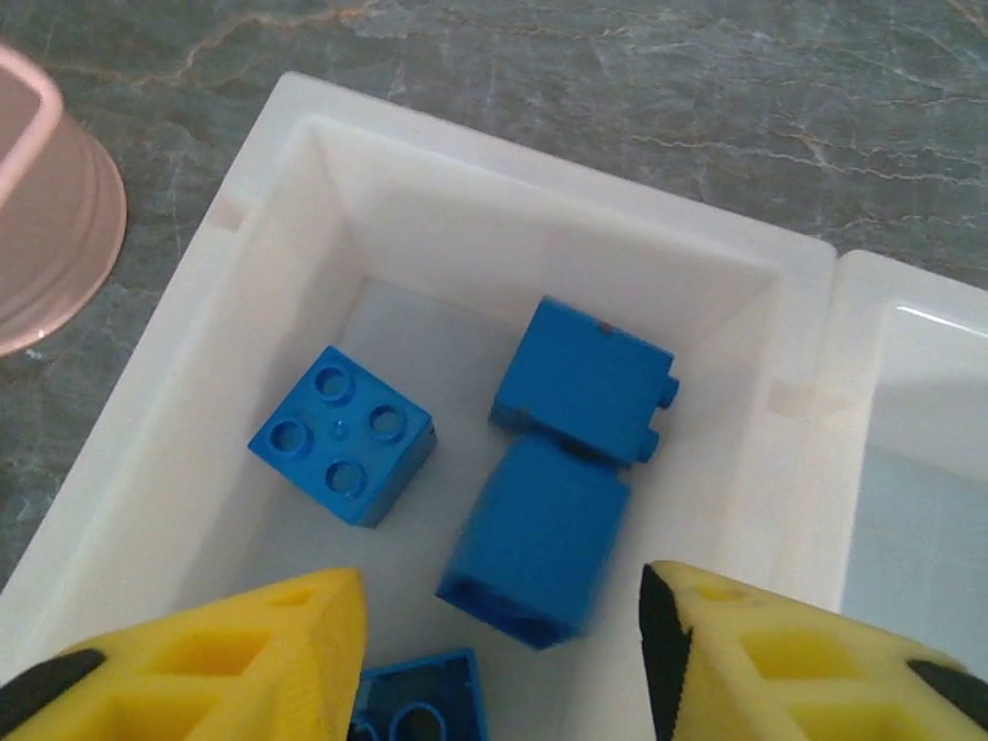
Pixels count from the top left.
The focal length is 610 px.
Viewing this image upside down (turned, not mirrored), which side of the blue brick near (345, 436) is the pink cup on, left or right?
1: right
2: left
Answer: 1: right
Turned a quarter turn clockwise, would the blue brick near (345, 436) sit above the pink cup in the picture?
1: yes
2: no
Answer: 2: no
